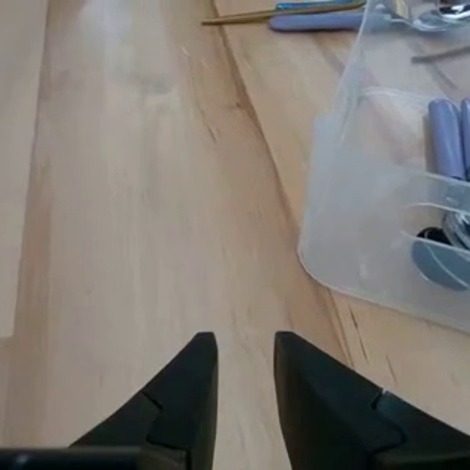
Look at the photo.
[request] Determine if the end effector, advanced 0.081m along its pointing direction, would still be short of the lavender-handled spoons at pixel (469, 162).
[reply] yes
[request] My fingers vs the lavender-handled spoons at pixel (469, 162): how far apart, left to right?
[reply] Approximately 0.134m right.
